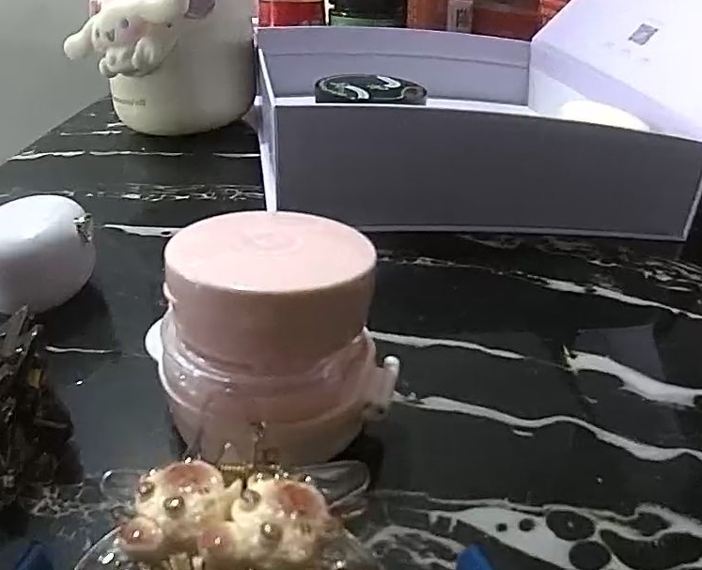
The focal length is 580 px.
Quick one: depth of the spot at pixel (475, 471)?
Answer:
~5.9 in.
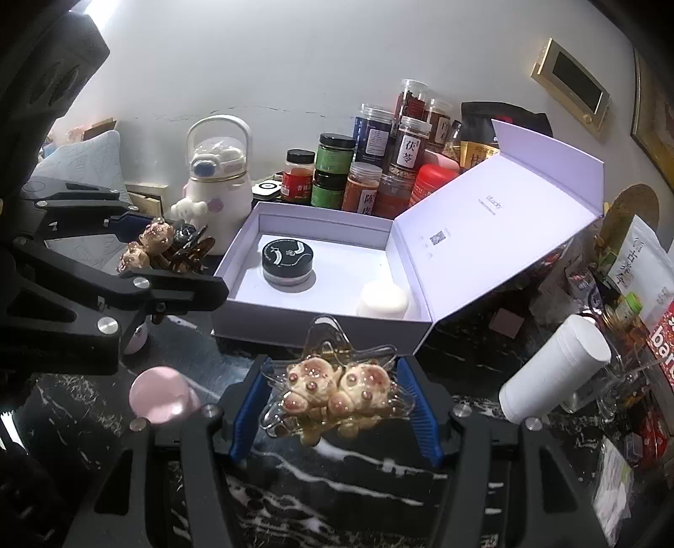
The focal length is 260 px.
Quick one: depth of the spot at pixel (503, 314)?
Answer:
~12.6 in.
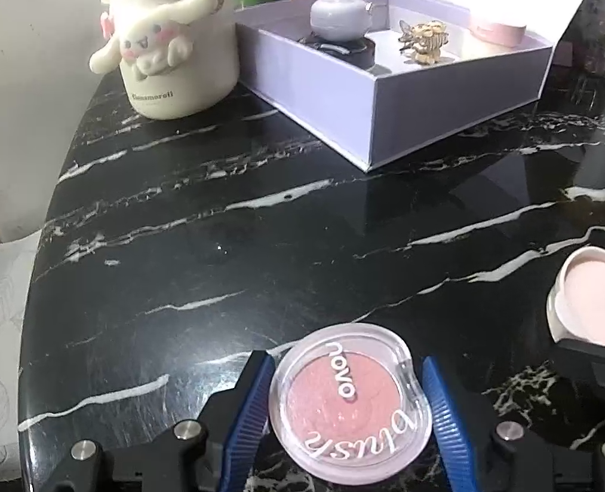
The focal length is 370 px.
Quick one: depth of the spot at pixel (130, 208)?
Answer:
~8.1 in.
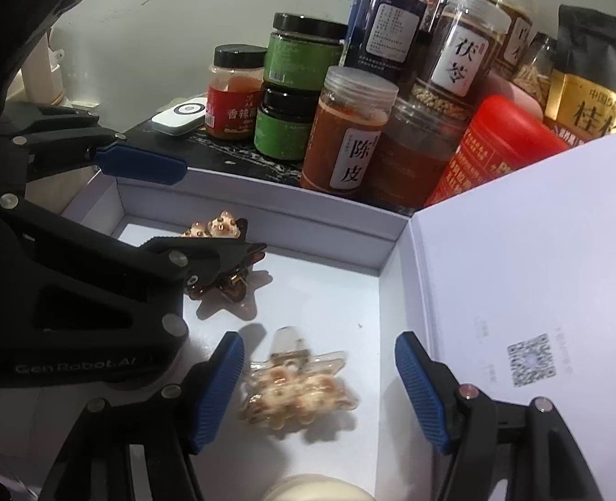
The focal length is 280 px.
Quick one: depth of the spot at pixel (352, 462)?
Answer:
~4.7 in.
